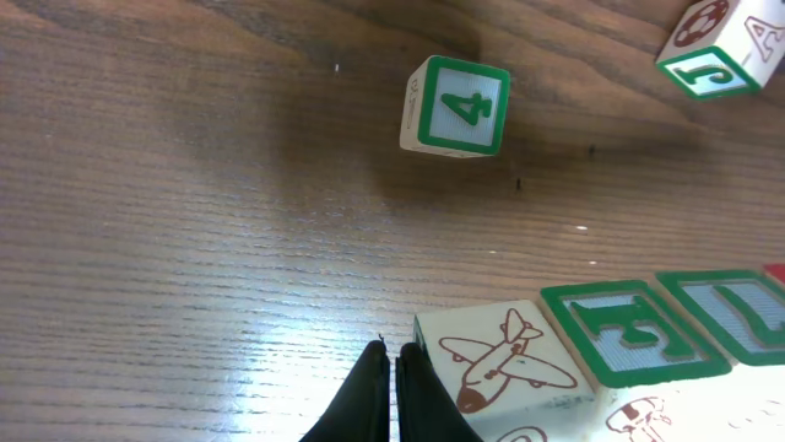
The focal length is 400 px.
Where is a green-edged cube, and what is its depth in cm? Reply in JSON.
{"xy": [459, 90], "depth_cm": 13.3}
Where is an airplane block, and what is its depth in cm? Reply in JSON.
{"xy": [513, 381], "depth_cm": 8.2}
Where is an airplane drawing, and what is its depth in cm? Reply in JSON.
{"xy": [499, 361], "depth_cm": 8.5}
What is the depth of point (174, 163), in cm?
14.6
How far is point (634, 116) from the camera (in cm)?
18.0
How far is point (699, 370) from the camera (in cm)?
8.0
